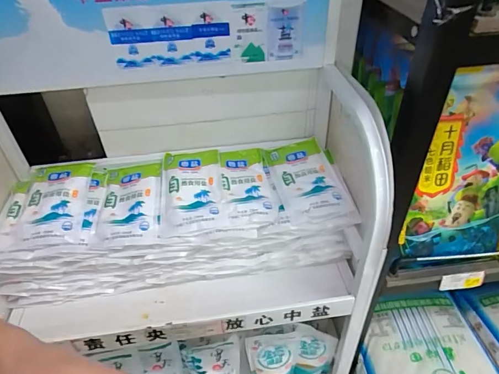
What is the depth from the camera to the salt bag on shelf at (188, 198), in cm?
63.8
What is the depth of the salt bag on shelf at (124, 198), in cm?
62.6
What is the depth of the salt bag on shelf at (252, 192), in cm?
64.3
